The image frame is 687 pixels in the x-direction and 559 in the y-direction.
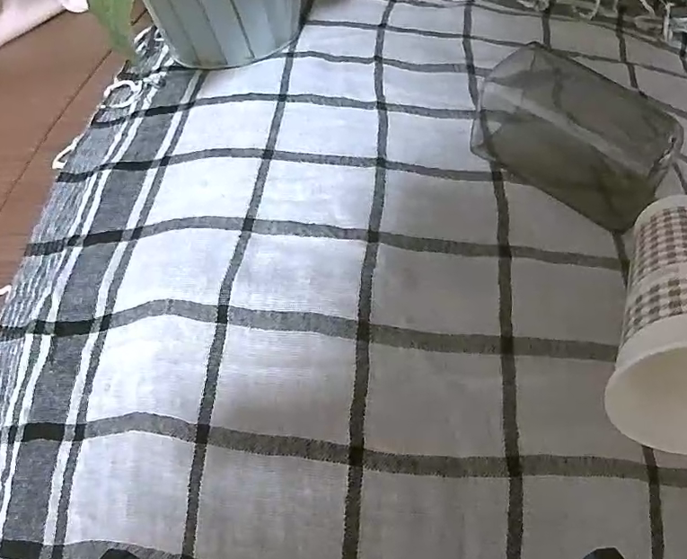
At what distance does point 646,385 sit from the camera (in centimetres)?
16.8

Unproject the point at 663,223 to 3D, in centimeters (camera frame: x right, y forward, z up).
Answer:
(13.0, 20.1, 2.9)

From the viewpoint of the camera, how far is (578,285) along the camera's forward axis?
23.7 cm

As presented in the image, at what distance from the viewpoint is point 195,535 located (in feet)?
0.590

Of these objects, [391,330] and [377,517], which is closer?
[377,517]

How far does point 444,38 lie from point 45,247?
0.958ft

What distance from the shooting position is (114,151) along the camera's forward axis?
0.310m

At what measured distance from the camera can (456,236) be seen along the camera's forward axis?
10.01 inches

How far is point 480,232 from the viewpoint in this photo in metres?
0.256

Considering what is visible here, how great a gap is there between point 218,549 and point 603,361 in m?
0.172

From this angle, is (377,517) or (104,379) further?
(104,379)

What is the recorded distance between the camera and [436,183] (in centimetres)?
27.6

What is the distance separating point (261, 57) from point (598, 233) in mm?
245

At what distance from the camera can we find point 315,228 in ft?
0.853

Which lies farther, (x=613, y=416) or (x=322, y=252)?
(x=322, y=252)

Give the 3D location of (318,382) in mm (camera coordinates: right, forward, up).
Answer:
(-10, 213, -40)

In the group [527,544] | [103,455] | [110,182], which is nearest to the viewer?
[527,544]

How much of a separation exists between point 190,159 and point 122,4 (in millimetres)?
101

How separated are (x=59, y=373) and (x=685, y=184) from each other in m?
0.346

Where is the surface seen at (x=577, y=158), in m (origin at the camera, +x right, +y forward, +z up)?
(0.107, 0.239, 0.061)

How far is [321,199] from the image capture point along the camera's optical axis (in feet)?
0.891

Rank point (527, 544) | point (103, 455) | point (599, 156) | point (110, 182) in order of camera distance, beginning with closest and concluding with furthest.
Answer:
point (527, 544)
point (103, 455)
point (599, 156)
point (110, 182)

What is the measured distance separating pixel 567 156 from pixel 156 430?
0.218 m
